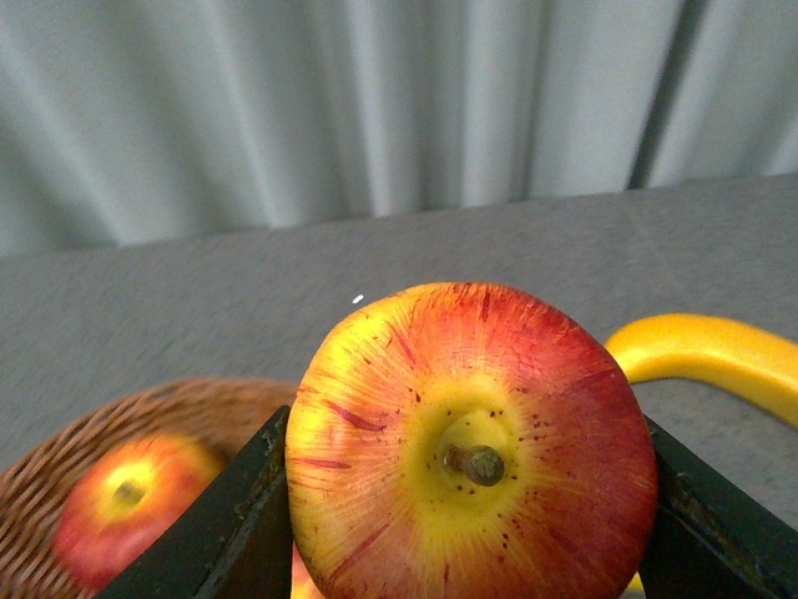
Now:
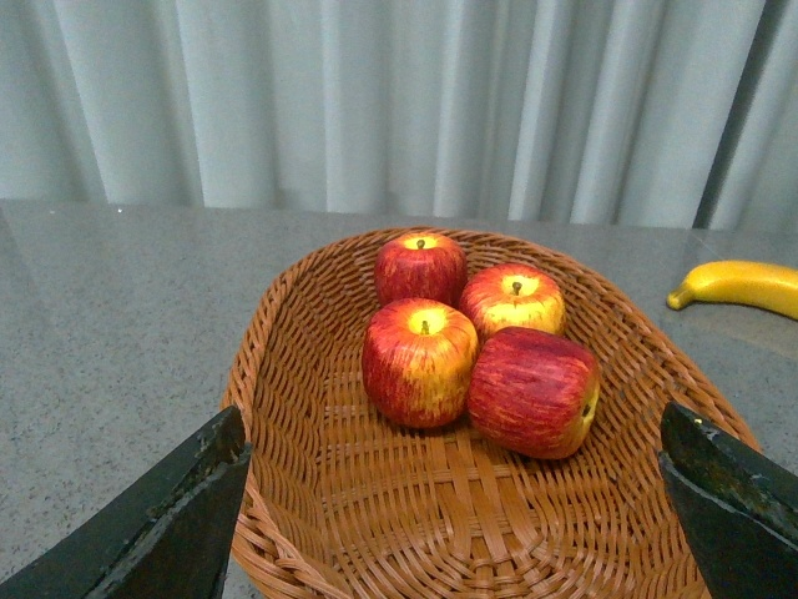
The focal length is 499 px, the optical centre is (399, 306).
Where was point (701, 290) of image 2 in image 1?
hidden
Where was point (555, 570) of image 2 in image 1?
out of view
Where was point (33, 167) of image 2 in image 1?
out of view
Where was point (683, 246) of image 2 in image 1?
[608, 234]
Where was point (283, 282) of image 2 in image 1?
out of view
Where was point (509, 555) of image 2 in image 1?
out of view
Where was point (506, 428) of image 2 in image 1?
out of view
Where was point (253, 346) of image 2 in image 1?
out of view
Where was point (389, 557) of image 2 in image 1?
out of view
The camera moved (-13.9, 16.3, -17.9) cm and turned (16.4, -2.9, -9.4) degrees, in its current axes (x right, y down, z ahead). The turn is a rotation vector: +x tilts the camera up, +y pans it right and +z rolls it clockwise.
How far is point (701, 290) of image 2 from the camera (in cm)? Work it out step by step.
In image 1: hidden, so can't triangulate
Depth ≈ 45.4 cm
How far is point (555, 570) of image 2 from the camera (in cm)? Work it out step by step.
In image 1: out of view, so can't triangulate
Depth ≈ 22.2 cm
